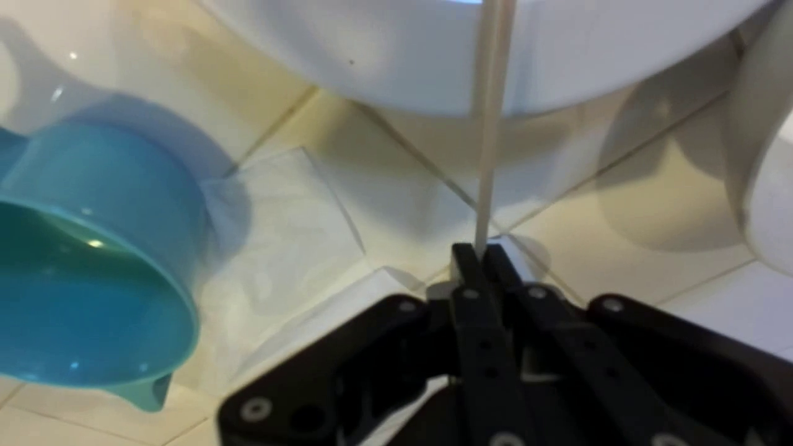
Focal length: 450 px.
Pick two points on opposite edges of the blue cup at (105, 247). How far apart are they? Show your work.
Actual span ≈ 10.0 cm
Edges: (105, 124), (105, 389)
Span in pixels = 389 − 124 = 265 px
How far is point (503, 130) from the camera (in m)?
0.186
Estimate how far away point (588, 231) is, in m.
0.225
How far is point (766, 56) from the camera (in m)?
0.118
